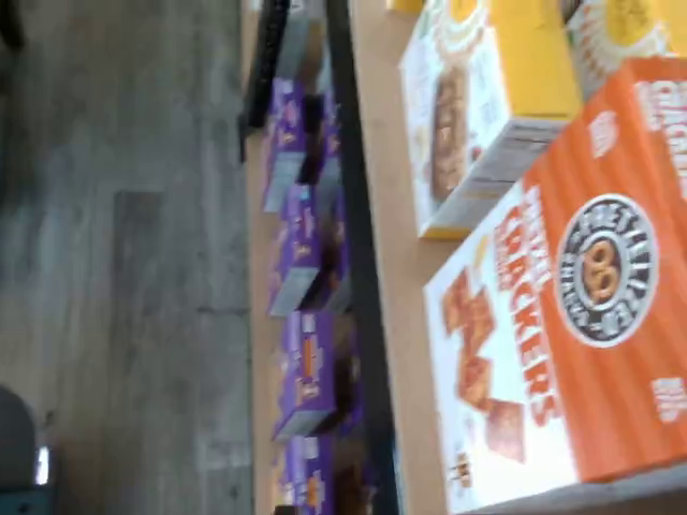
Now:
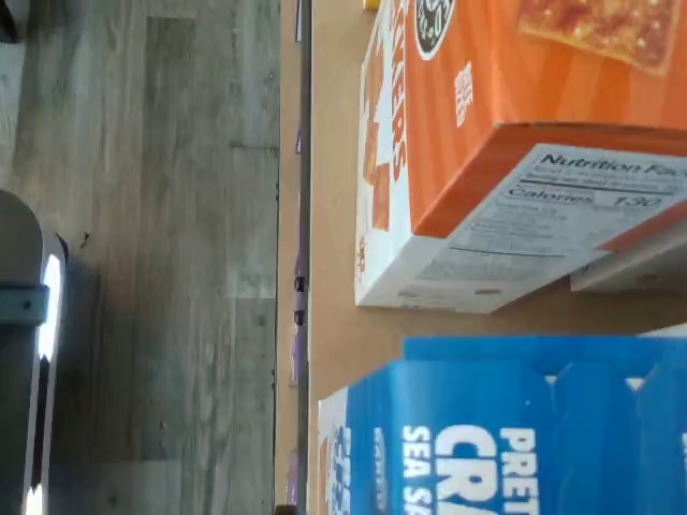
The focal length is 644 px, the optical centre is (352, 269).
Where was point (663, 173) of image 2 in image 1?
out of view
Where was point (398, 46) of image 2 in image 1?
[526, 311]
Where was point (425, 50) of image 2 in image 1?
[588, 337]
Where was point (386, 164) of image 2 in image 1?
[516, 404]
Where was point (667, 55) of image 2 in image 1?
out of view
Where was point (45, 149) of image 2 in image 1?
[7, 324]
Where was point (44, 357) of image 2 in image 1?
out of view
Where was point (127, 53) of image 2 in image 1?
[94, 226]
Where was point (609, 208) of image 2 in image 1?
out of view
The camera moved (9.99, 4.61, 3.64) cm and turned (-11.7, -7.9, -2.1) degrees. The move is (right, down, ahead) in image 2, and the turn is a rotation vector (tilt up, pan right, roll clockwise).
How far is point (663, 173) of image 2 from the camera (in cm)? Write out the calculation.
Same point in image 1: out of view, so can't triangulate
Depth: about 15.3 cm
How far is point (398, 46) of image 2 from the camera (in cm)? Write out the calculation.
Same point in image 1: (526, 311)
Lens distortion: small
Without the rotation = (526, 311) rotated by (11.7, 7.9, 2.1) degrees = (628, 186)
Disparity in x = 628 - 398 = 230 px
Pixels from centre = 628 - 352 = 276 px
Depth = (focal length * move right - pixels from centre * move ahead) / disparity = (644 * 9.99 - 276 * 3.64) / 230 = (6433.56 - 1004.64) / 230 = 5428.92 / 230 = 23.6 cm
